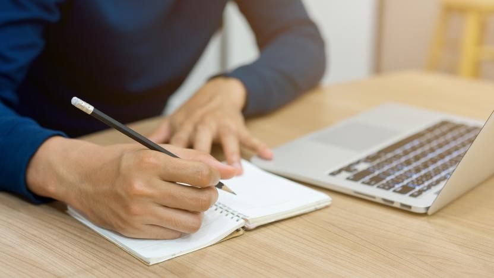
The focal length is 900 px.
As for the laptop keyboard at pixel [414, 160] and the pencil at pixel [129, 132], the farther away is the laptop keyboard.
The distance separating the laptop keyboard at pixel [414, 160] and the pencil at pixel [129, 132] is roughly 32 cm.
